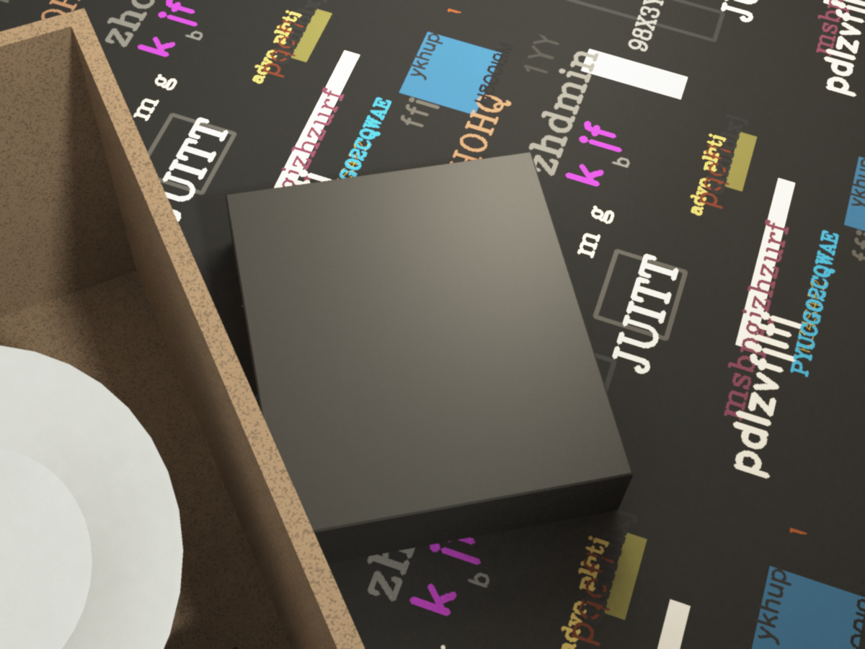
the surface at (859,186) distance from the surface at (659,182): 11 centimetres.
farther from viewpoint the surface at (378,446) vs the surface at (859,186): The surface at (859,186).
nearer item, the surface at (56,212) vs the surface at (659,182): The surface at (56,212).
the box located at (424,356) observed depth: 57 centimetres.
